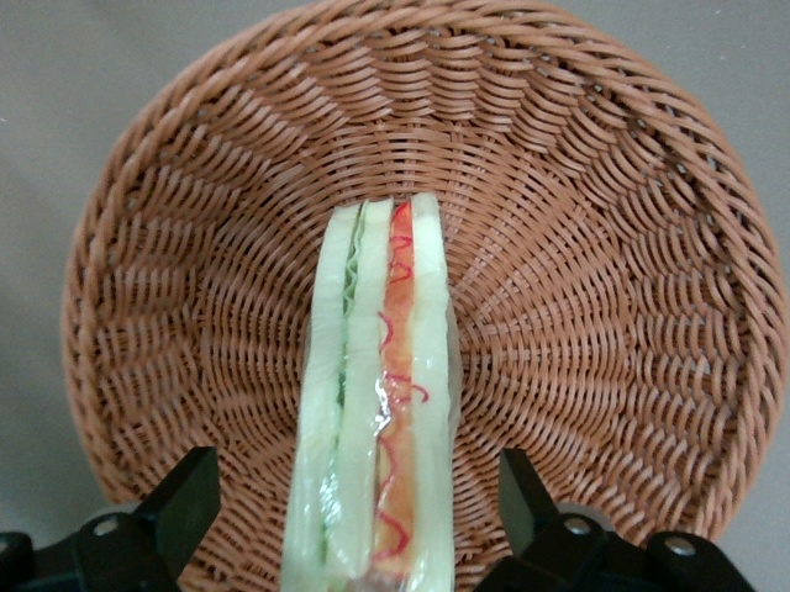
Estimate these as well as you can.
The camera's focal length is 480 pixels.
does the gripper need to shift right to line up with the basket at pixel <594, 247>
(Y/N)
Y
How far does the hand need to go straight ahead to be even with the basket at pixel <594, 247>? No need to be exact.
7 centimetres
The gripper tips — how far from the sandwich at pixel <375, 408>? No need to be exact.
2 centimetres
